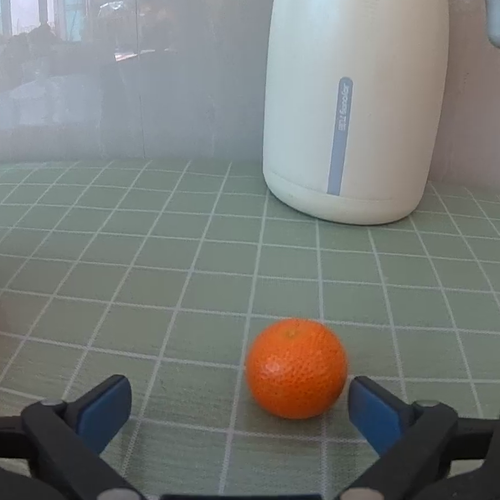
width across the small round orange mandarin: 1.5 in
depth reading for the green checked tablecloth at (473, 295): 8.7 in
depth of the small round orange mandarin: 5.6 in
